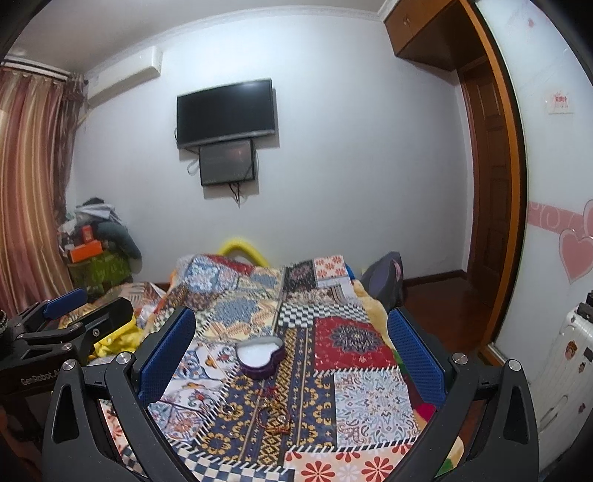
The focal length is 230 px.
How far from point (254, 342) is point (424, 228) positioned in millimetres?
1731

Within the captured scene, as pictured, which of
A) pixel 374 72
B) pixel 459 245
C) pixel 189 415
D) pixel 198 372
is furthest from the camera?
pixel 459 245

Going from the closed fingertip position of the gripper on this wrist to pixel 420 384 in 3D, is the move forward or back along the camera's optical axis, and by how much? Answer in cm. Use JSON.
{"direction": "back", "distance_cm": 5.7}

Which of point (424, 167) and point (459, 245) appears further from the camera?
point (459, 245)

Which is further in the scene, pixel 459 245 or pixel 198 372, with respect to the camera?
pixel 459 245

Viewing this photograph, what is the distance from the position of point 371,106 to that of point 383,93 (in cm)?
17.5

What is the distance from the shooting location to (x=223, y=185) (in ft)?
5.066

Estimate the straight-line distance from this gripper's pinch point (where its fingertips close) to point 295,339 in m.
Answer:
0.373

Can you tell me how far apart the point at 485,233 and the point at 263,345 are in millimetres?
1953

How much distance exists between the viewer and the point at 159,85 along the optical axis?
4.278 ft

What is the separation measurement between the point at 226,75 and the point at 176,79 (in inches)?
16.77

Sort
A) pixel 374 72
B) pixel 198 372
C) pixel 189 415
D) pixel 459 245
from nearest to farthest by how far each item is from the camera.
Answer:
pixel 189 415
pixel 198 372
pixel 374 72
pixel 459 245

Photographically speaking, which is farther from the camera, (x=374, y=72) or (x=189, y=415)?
(x=374, y=72)

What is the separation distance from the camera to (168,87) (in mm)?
1319

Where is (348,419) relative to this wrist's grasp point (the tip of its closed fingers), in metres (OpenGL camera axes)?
(0.083, -0.206, -0.116)

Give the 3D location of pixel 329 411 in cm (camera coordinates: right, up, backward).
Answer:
(5.9, -24.0, -26.5)

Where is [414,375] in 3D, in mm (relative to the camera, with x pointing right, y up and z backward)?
(56, -58, -79)

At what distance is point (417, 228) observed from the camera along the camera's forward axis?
1645mm

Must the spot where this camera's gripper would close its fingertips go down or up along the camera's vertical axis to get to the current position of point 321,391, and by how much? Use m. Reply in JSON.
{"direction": "down", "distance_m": 0.193}

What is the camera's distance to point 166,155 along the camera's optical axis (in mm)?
1467

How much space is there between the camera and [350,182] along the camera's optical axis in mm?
1550

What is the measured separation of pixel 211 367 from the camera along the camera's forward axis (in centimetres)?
38.9

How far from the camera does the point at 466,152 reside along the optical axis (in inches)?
57.21

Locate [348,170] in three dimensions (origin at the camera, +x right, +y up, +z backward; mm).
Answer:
(423, 529, -1527)

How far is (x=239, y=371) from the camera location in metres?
0.381

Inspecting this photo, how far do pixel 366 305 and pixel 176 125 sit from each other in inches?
64.28

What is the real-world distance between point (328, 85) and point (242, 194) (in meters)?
1.036
